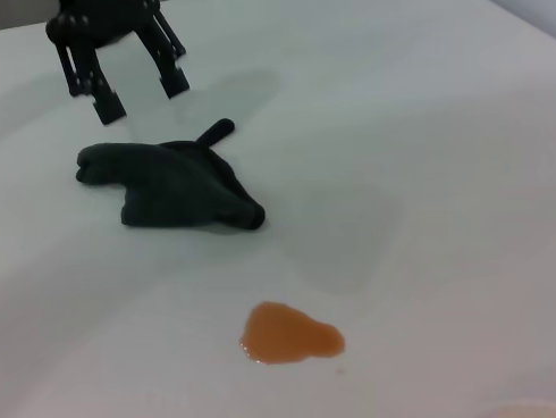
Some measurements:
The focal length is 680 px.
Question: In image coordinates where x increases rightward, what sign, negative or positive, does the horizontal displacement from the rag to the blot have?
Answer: Positive

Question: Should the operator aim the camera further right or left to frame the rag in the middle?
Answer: Left

